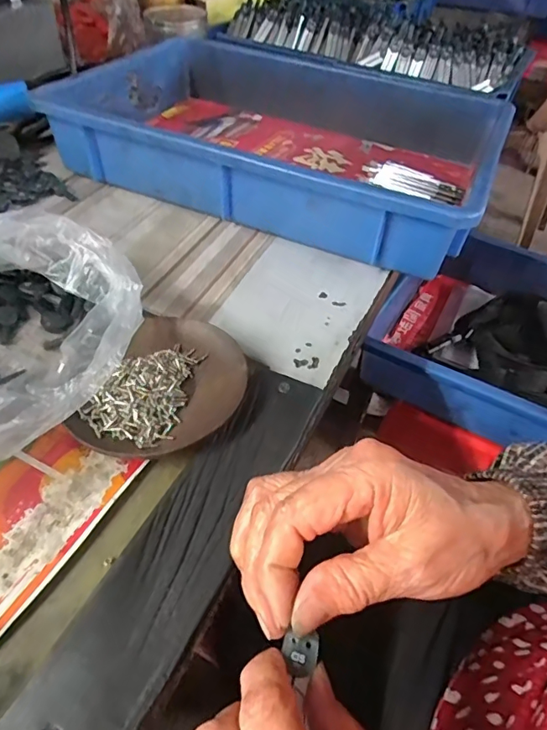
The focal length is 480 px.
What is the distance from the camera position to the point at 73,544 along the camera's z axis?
0.245 m

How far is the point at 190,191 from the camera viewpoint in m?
0.468

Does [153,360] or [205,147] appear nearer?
[153,360]

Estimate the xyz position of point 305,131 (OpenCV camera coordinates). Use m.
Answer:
(0.042, -0.307, 0.635)

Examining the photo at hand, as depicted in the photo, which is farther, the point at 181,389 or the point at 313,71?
the point at 313,71

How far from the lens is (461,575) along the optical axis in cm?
19.5

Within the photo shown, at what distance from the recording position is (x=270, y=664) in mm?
174

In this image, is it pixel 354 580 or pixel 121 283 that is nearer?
pixel 354 580

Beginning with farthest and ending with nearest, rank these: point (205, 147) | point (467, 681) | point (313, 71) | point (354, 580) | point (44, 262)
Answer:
point (313, 71), point (205, 147), point (44, 262), point (467, 681), point (354, 580)

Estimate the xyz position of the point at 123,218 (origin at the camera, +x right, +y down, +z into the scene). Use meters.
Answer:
(-0.146, -0.143, 0.472)

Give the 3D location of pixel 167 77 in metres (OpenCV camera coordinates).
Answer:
(-0.136, -0.369, 0.621)

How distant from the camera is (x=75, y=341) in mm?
321

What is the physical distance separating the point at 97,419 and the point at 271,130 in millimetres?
497

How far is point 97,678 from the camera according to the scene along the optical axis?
0.667 ft

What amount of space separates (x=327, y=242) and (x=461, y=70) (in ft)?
1.244

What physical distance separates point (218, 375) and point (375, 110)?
471mm

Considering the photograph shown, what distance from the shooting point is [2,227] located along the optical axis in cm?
33.6

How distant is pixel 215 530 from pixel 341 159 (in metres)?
0.487

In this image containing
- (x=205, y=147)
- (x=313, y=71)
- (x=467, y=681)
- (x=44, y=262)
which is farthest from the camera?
(x=313, y=71)

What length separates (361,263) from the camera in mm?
443

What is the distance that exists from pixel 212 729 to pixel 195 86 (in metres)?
0.725

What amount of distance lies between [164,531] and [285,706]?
0.383 ft

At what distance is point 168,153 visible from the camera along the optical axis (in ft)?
1.441
